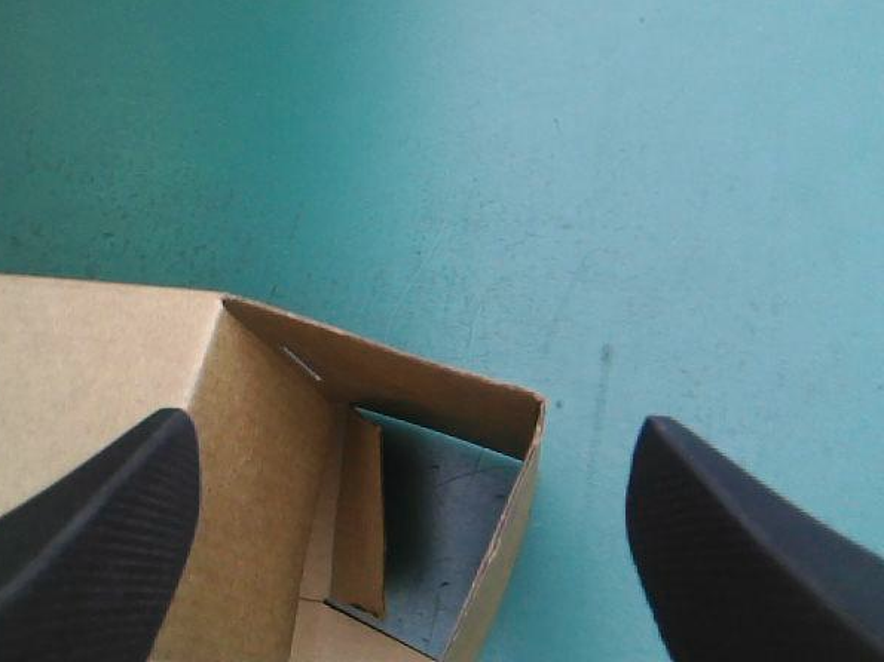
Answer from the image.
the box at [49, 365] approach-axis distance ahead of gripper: 13.2 centimetres.
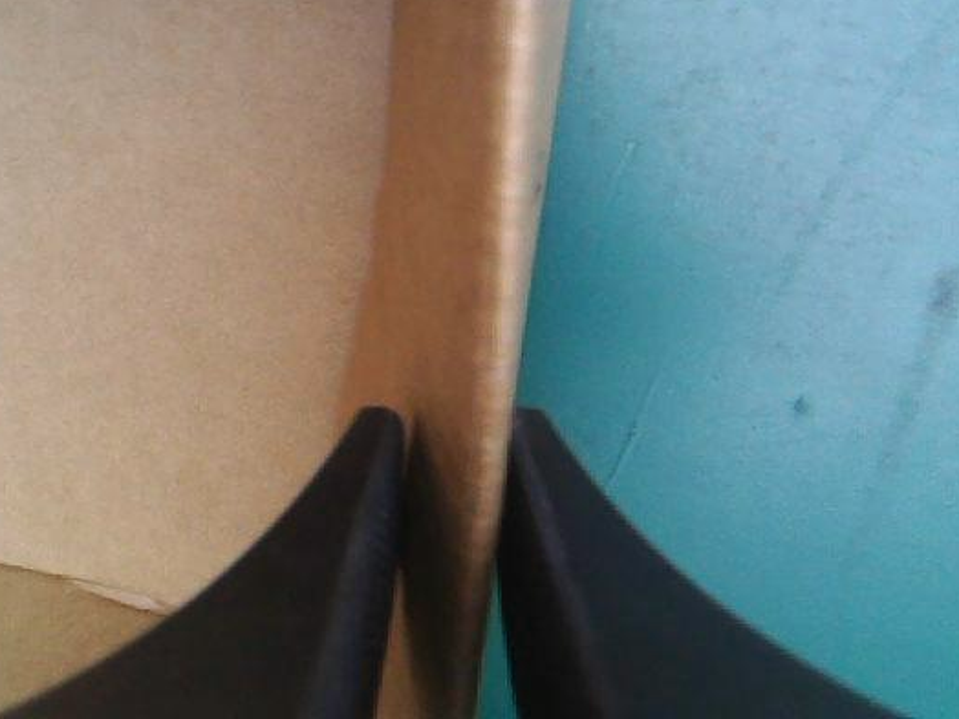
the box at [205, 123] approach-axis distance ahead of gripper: 9.1 centimetres.
